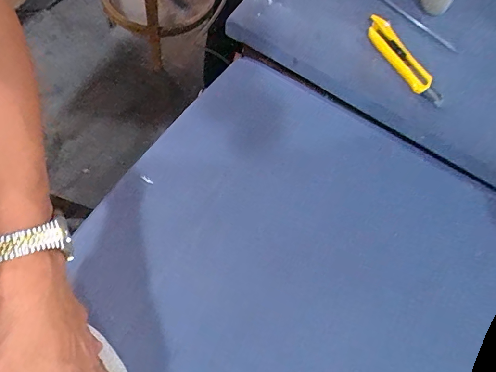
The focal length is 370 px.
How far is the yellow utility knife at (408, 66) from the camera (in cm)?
53.1
